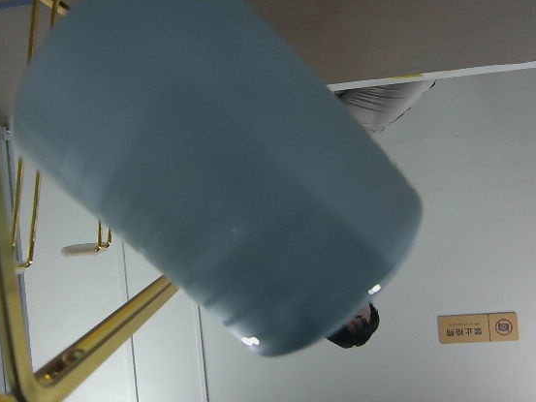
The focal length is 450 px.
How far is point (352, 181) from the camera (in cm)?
12.5
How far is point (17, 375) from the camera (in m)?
0.099
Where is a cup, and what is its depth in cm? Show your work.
Pixel: (206, 159)
Edge pixels: (63, 18), (380, 284)
Size in pixels = √((380 - 63)² + (284 - 18)²) = 414 px
True size ≈ 11.1 cm
Distance = focal length × true size / size in pixels = 450 × 11.1 / 414 = 12.1 cm
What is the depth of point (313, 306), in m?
0.122
